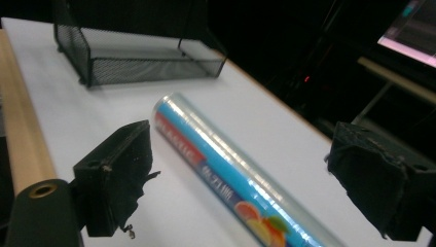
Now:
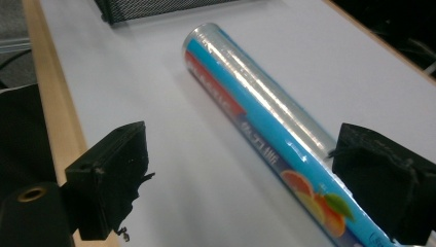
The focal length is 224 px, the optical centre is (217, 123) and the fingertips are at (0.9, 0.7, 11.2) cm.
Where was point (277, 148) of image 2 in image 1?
[232, 185]
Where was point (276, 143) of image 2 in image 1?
[231, 181]
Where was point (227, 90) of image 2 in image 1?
[191, 141]
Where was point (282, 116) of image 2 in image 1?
[235, 161]
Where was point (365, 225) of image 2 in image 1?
[297, 236]
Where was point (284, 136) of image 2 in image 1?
[237, 175]
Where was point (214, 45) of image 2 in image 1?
[180, 109]
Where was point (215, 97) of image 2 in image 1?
[179, 148]
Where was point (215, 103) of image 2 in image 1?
[178, 154]
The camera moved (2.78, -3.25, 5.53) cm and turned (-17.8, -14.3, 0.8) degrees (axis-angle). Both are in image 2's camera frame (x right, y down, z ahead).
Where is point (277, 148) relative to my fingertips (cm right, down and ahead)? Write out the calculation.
In image 1: (232, 185)
Lens distortion: small
Corrected for the turn = (232, 185) rotated by (17.8, 14.3, -0.8) degrees = (290, 114)
Shift in y = 114 − 148 = -34 px
Pixels from centre = 114 − 123 = -9 px
Depth = (focal length × move down − pixels from centre × move ahead) / shift = (224 × (-3.25) − (-9) × 5.53) / (-34) = (-728 − (-49.77)) / (-34) = -678.23 / (-34) = 19.9 cm
Right of the camera = (x − centre x) × depth / focal length = (277 − 217) × 19.9 / 224 = 5.3 cm
Down from the camera = (y − centre y) × depth / focal length = (148 − 123) × 19.9 / 224 = 2.2 cm
Offset = (right, down, depth) − fingertips = (5.3, 2.2, 19.9) − (0.9, 0.7, 11.2) = (4.4, 1.5, 8.7) cm
Would the fingertips close on that exact spot? no
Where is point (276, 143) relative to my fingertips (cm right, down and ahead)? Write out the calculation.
In image 1: (231, 181)
Lens distortion: small
Corrected for the turn = (231, 181) rotated by (17.8, 14.3, -0.8) degrees = (289, 110)
Shift in y = 110 − 143 = -33 px
Pixels from centre = 110 − 123 = -13 px
Depth = (focal length × move down − pixels from centre × move ahead) / shift = (224 × (-3.25) − (-13) × 5.53) / (-33) = (-728 − (-71.89)) / (-33) = -656.11 / (-33) = 19.9 cm
Right of the camera = (x − centre x) × depth / focal length = (276 − 217) × 19.9 / 224 = 5.2 cm
Down from the camera = (y − centre y) × depth / focal length = (143 − 123) × 19.9 / 224 = 1.8 cm
Offset = (right, down, depth) − fingertips = (5.2, 1.8, 19.9) − (0.9, 0.7, 11.2) = (4.3, 1.1, 8.7) cm
Would the fingertips close on that exact spot? no
